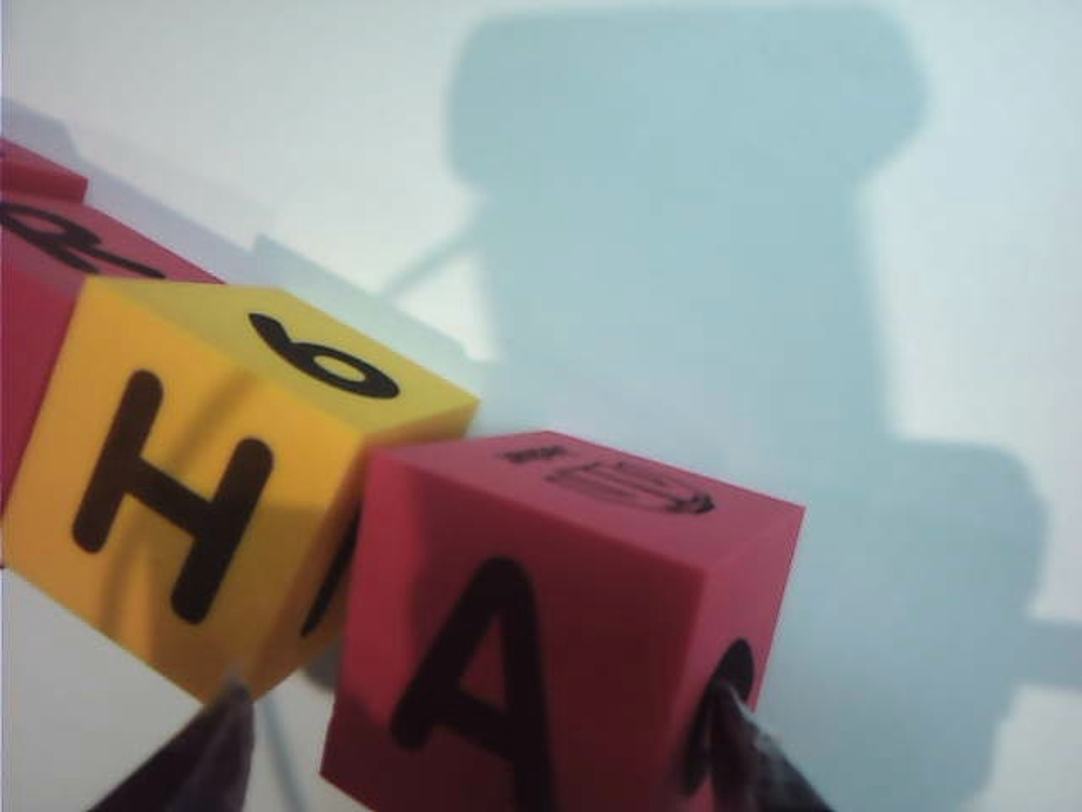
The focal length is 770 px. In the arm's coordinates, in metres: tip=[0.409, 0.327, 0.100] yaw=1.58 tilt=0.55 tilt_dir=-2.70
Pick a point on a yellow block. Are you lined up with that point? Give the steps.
Yellow block: at (188, 510)
Where the gripper would land: (483, 697)
Offset right in the picture ~ -0.050 m
Offset up in the picture ~ 0.019 m
Picture right, in the arm's axes = (cos(yaw), sin(yaw)) = (cos(1.58), sin(1.58)) = (-0.009, 1.000)
Picture up, in the arm's axes = (-sin(yaw), cos(yaw)) = (-1.000, -0.009)
Move = offset right * picture right + offset up * picture up = -0.050 * (-0.009, 1.000) + 0.019 * (-1.000, -0.009) = (-0.019, -0.050) m
Goal = tip + move = (0.409, 0.327) + (-0.019, -0.050) = (0.390, 0.277) m
Length of the move = sqrt((-0.019)**2 + (-0.050)**2) = 0.053 m
Lined up (within 0.02 m)? 0.053 >= 0.02, so no
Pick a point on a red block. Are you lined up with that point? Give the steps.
Red block: at (541, 643)
Where the gripper would land: (483, 697)
Offset right in the picture ~ 0.007 m
Offset up in the picture ~ 0.008 m
Picture right, in the arm's axes = (cos(yaw), sin(yaw)) = (cos(1.58), sin(1.58)) = (-0.009, 1.000)
Picture up, in the arm's axes = (-sin(yaw), cos(yaw)) = (-1.000, -0.009)
Move = offset right * picture right + offset up * picture up = 0.007 * (-0.009, 1.000) + 0.008 * (-1.000, -0.009) = (-0.008, 0.007) m
Goal = tip + move = (0.409, 0.327) + (-0.008, 0.007) = (0.401, 0.334) m
Length of the move = sqrt((-0.008)**2 + 0.007**2) = 0.011 m
Lined up (within 0.02 m)? 0.011 < 0.02, so yes
